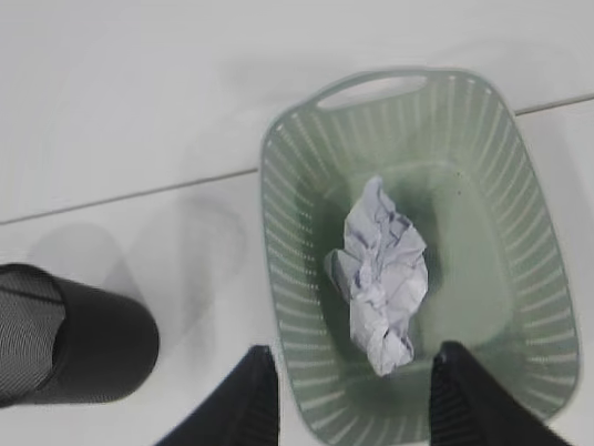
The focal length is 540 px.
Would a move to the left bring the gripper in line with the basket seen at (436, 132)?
no
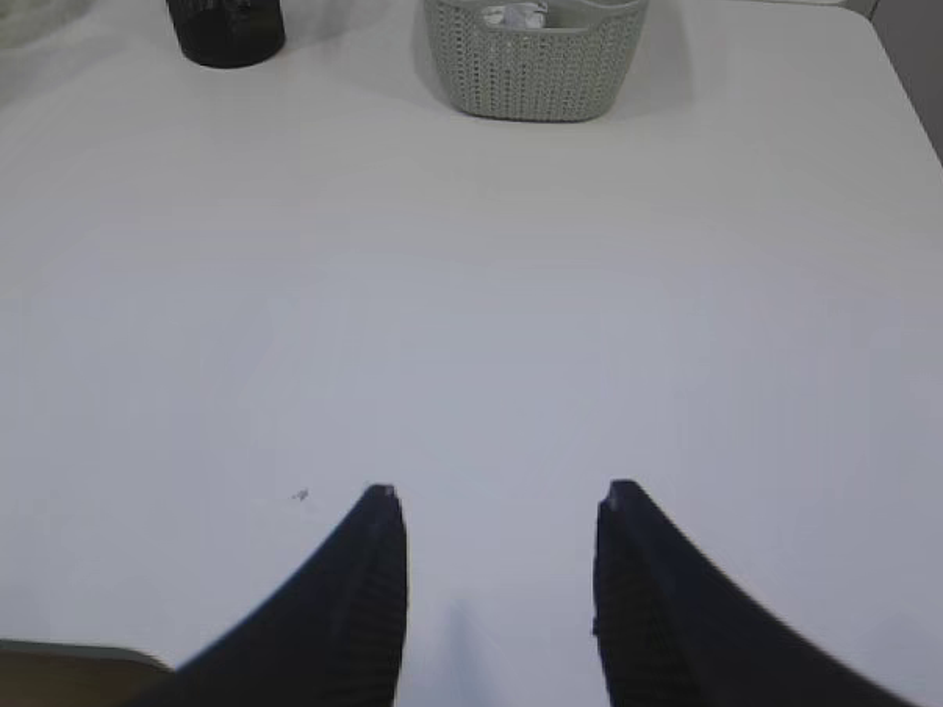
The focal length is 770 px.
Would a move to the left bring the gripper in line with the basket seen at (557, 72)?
no
